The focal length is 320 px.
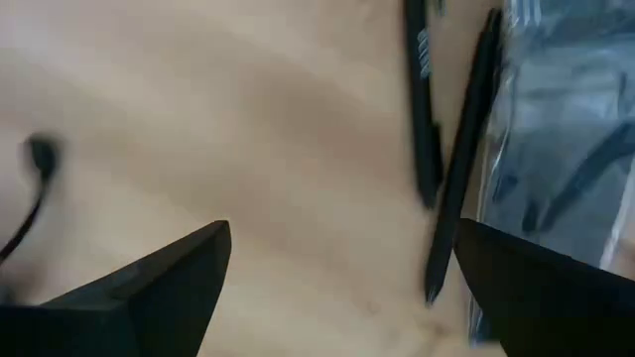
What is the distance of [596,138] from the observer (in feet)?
0.484

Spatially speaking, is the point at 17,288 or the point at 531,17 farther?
the point at 17,288

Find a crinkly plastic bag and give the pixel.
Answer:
(570, 149)

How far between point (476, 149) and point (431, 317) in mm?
96

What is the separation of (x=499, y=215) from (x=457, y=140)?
44 mm

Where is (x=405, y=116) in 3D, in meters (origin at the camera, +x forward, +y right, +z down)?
(0.149, 0.042, -0.029)

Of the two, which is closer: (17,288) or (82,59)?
(82,59)

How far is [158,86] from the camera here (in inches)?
5.68

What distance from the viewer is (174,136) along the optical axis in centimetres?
15.0

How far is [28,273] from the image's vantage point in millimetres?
168

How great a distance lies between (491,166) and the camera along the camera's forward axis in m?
0.151

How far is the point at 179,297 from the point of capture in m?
0.072

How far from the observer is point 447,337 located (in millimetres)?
182

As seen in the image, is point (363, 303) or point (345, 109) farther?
point (363, 303)

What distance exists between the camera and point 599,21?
13.4 cm

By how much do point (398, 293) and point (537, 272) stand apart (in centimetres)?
11.0

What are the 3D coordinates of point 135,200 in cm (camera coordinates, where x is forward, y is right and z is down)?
(15.8, -8.9, 1.0)

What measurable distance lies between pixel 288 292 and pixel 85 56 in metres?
0.148
